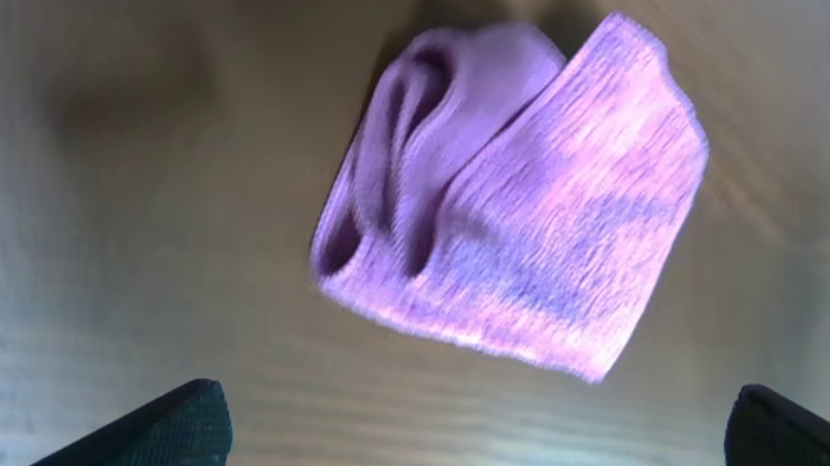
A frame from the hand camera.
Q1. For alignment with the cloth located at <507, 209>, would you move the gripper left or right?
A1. right

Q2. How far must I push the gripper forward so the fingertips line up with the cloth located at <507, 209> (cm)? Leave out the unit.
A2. 12.0

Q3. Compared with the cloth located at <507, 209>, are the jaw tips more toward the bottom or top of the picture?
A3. bottom

